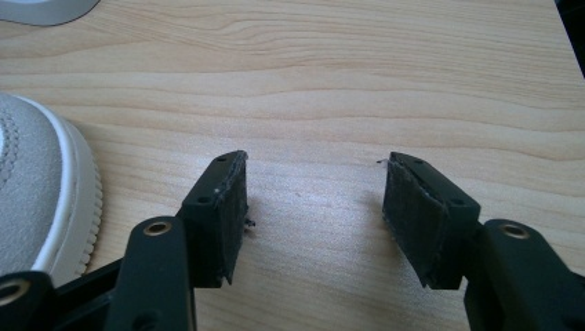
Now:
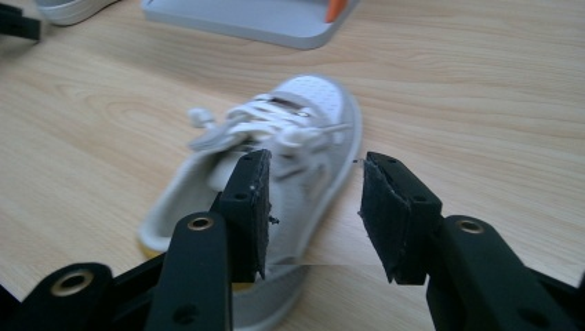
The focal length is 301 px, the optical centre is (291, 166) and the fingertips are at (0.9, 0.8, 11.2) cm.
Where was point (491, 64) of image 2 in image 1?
[338, 31]
